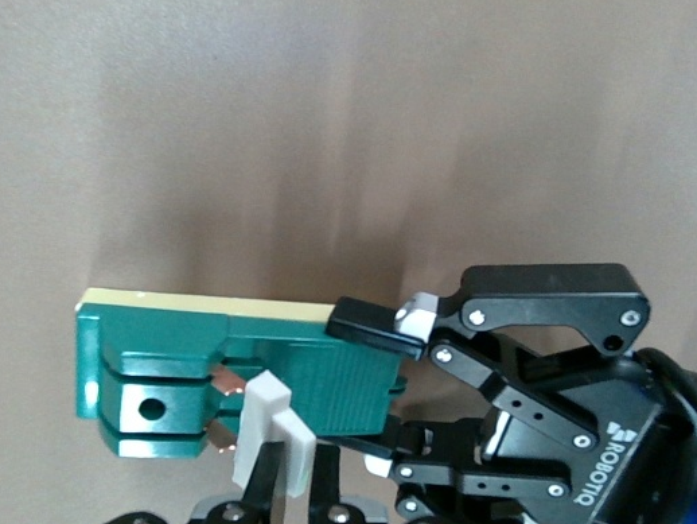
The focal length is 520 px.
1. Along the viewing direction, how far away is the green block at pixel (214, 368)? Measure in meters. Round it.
Looking through the camera, the green block at pixel (214, 368) is about 0.17 meters away.
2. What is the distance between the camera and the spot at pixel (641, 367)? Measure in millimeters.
Along the camera's viewing axis, the spot at pixel (641, 367) is 178 millimeters out.
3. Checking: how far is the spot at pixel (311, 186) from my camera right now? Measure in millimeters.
Measured from the camera, the spot at pixel (311, 186) is 204 millimeters away.
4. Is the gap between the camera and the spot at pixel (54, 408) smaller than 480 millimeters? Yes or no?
yes
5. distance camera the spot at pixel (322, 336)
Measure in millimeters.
The spot at pixel (322, 336) is at a depth of 194 millimeters.
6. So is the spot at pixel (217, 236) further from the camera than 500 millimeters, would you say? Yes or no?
no
